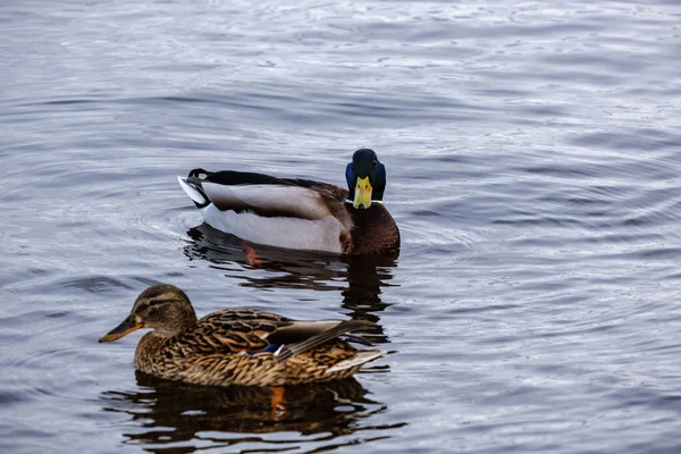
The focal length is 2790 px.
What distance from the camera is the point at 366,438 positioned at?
54.3 ft

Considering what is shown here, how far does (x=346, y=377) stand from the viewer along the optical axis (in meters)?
18.6

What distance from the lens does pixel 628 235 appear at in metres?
26.0

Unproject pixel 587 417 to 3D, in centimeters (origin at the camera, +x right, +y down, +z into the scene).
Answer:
(151, 116, 1703)

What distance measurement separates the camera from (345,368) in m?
18.2

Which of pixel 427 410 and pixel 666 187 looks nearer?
pixel 427 410

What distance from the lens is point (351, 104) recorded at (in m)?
34.5

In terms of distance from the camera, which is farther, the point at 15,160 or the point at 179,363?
the point at 15,160

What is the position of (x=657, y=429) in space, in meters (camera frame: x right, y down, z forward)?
(1.90, 1.22, 16.73)

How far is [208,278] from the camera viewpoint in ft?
76.3

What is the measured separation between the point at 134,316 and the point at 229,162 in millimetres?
11480

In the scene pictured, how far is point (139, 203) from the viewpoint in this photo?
90.7 feet

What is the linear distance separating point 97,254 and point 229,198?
3010mm

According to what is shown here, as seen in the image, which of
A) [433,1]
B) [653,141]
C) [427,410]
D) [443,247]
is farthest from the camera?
[433,1]

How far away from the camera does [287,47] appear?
39.3m

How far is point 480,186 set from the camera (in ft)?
94.4

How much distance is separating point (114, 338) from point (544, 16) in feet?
85.0

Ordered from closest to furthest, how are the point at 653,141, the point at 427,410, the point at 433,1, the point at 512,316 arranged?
the point at 427,410
the point at 512,316
the point at 653,141
the point at 433,1

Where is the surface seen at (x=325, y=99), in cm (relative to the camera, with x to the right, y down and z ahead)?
(-19, -160, 3487)

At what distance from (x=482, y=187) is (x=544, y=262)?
15.1 feet

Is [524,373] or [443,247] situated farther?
[443,247]

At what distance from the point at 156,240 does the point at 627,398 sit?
8.71m

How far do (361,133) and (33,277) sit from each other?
10466 mm
